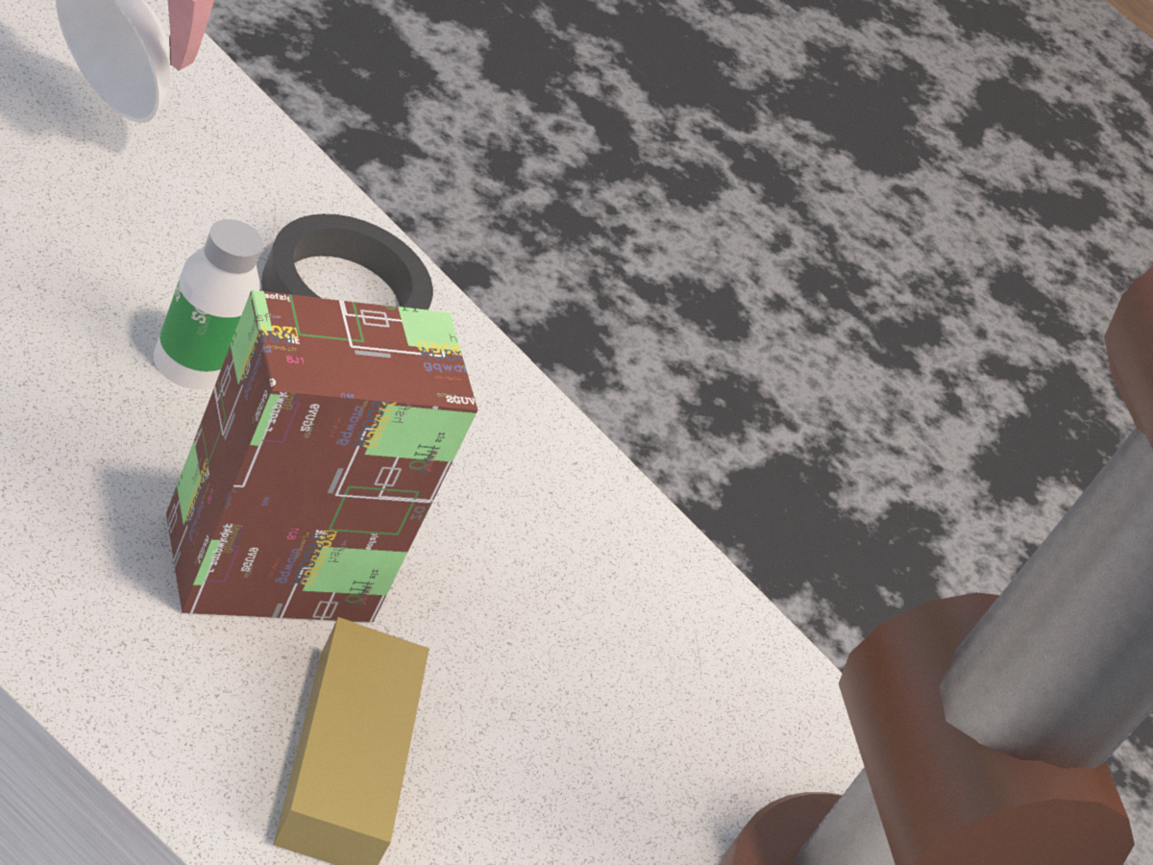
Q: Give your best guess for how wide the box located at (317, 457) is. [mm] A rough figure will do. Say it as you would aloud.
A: one hundred twenty-four millimetres
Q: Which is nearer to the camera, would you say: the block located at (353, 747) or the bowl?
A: the block
